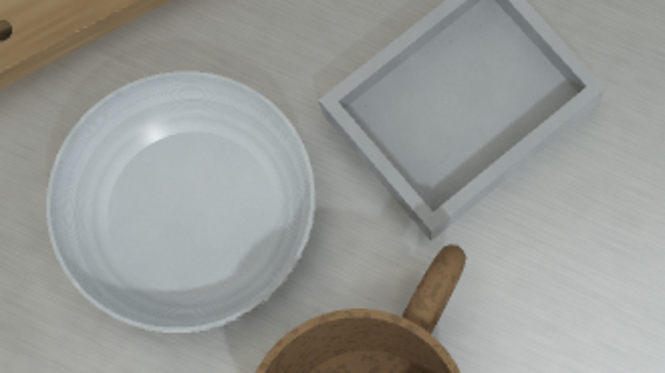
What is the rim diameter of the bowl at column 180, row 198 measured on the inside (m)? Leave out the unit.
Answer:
0.096
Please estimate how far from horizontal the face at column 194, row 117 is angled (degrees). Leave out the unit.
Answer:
34
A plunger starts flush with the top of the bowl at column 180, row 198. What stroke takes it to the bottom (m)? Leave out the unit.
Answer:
0.022
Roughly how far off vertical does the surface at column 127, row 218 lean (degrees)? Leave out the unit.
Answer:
90
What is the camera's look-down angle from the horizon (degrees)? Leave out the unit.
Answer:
75
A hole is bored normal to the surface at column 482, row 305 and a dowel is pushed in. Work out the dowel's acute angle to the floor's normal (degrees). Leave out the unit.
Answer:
0
